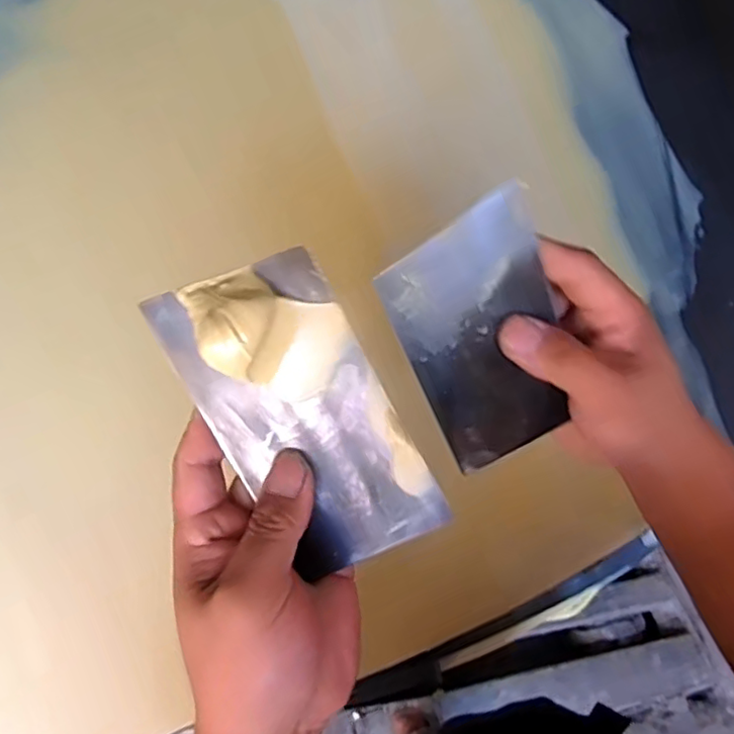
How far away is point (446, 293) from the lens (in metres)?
0.276

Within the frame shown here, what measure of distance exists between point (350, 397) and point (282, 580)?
0.075m

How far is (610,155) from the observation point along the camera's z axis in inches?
20.30

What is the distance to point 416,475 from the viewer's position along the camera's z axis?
0.833 ft

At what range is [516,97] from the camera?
506mm

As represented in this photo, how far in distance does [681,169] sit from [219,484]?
0.473m

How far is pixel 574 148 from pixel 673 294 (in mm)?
145

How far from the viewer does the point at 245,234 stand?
473 millimetres

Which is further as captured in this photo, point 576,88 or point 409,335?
point 576,88

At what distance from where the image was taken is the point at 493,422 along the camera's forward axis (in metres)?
0.316

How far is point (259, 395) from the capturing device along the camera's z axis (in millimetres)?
256

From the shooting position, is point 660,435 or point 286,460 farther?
point 660,435

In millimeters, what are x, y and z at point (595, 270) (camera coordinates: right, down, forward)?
(103, -44, 280)

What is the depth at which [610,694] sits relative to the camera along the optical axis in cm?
130.1

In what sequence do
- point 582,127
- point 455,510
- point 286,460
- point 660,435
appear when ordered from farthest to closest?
point 455,510 > point 582,127 > point 660,435 > point 286,460

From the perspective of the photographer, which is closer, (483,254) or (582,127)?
(483,254)

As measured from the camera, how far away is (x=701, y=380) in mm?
490

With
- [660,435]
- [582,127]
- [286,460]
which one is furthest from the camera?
[582,127]

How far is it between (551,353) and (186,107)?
1.094 feet

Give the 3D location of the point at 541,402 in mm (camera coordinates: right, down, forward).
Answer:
(89, 18, 317)

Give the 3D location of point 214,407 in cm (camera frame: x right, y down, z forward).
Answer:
(-6.4, 1.7, 25.9)

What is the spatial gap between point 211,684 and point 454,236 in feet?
0.670

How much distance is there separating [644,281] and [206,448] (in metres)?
0.380
